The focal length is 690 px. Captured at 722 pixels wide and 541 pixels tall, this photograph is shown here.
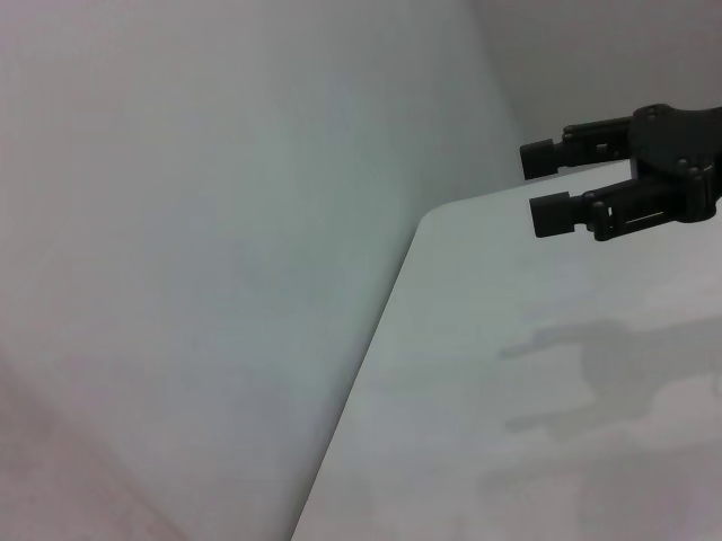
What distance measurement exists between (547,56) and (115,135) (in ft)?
1.960

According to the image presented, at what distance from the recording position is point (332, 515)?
1.243ft

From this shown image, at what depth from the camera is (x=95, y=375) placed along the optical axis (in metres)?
0.298

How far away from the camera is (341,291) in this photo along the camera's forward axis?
19.01 inches

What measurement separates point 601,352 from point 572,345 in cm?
1.9

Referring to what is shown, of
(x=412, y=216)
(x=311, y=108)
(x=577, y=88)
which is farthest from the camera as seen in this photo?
(x=577, y=88)

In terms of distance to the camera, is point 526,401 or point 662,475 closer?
point 662,475

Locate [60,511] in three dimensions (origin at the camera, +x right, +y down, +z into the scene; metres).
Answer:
(-0.116, 0.095, 0.276)

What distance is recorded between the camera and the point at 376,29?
57.9 cm

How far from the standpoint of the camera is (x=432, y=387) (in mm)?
429

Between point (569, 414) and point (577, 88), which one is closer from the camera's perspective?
point (569, 414)

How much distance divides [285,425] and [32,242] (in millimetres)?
188

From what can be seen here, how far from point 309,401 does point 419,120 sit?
31.7 centimetres

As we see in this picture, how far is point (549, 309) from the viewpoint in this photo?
0.443 meters

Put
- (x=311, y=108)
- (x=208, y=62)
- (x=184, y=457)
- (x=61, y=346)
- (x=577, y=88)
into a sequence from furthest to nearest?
(x=577, y=88), (x=311, y=108), (x=208, y=62), (x=184, y=457), (x=61, y=346)

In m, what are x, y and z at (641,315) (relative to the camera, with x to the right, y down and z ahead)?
(0.170, 0.024, 0.407)

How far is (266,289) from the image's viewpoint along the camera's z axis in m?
0.408

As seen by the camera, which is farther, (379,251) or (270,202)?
(379,251)

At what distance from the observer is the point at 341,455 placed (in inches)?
16.27

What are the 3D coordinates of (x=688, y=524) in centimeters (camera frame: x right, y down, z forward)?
(14.4, 10.8, 29.7)

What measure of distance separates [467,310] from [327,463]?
145 millimetres

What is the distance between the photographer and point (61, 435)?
28.0 cm

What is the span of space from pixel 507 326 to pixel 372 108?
21.9 centimetres
